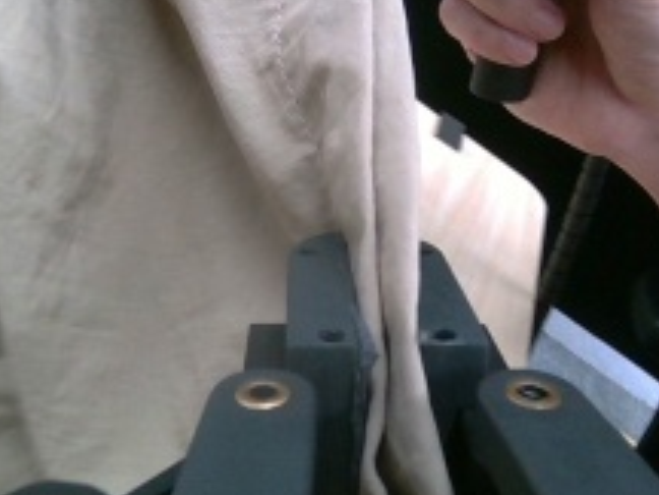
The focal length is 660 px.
What's the distance between the spot at pixel [117, 190] and the spot at pixel [147, 120]? Measure in centimeters. Leave out the unit.
2.1
What is the depth value of the spot at pixel [562, 117]? Measure in centimeters. Leave out the unit.
26.8
The spot at pixel [147, 120] — depth? Measure in centimeters. Leave out the unit.
17.7
How far off is the spot at pixel [62, 203] from whoever took this picture? Measure in centimeters. Leave out the unit.
17.5
What's the camera's distance to the spot at pixel [126, 215]? Measure in centimeters. Leave out the unit.
17.6
